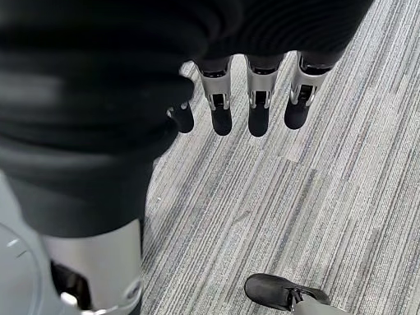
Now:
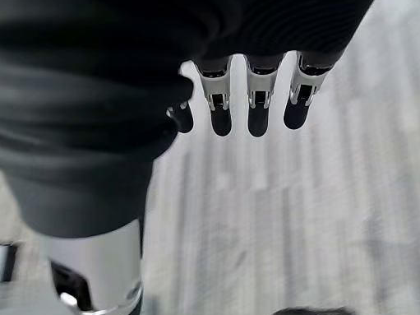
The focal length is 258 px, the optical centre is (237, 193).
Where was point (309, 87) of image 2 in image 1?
on the gripper
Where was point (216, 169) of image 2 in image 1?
hidden
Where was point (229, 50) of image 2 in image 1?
on the gripper
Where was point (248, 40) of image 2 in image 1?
on the gripper
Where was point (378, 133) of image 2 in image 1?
out of view
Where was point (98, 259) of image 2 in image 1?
on the gripper
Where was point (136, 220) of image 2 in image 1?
on the gripper
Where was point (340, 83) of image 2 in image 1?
out of view
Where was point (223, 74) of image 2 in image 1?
on the gripper
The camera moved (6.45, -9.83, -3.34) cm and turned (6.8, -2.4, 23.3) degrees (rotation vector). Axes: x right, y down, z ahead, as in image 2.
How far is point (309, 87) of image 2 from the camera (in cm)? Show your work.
Match in image 1: it moves with the camera, so can't triangulate
Depth ≈ 12.7 cm
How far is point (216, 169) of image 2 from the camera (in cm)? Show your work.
Match in image 1: hidden, so can't triangulate
Depth ≈ 72.2 cm
